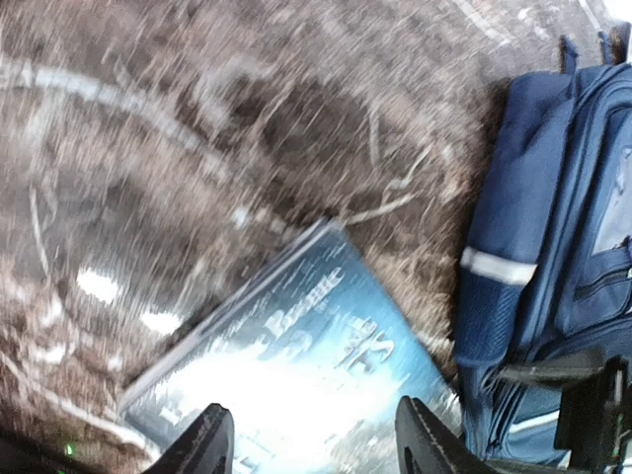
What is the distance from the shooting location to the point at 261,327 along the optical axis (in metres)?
0.156

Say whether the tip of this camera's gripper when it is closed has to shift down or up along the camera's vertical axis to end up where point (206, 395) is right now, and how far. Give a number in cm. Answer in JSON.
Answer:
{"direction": "down", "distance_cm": 2.4}

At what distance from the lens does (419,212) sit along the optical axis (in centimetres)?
19.9

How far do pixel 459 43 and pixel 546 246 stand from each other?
148 mm

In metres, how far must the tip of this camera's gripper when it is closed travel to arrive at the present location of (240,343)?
0.070

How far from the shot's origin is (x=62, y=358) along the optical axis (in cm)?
14.3

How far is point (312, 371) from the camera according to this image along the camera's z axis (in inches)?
6.60

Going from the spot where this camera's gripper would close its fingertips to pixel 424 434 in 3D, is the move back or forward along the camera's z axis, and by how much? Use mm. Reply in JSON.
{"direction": "back", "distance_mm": 24}

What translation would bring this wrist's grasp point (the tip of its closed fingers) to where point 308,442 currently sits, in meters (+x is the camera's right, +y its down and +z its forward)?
(-0.002, 0.066, 0.082)

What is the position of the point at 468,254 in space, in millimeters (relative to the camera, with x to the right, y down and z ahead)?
(100, 10, 195)

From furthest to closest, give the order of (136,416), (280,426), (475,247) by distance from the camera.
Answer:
1. (475,247)
2. (280,426)
3. (136,416)

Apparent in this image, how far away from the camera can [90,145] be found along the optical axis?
0.437ft

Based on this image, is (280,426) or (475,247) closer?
(280,426)

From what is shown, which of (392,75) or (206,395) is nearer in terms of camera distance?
(206,395)

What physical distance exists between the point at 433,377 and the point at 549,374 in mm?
82

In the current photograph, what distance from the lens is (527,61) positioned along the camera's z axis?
214 millimetres

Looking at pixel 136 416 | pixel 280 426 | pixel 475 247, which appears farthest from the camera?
pixel 475 247

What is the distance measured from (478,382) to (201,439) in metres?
0.204

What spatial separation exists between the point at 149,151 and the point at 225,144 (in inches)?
1.45

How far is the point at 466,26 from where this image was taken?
188 mm

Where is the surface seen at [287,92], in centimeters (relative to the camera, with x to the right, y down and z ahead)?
(-1.0, -7.3, 16.0)

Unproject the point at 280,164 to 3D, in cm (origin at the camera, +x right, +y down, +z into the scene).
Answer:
(-1.3, -3.7, 16.6)

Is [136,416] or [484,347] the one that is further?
[484,347]

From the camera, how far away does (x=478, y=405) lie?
208 millimetres

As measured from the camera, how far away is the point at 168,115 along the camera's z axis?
0.470 ft

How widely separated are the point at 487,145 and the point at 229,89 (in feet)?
0.573

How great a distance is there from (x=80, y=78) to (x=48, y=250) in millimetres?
85
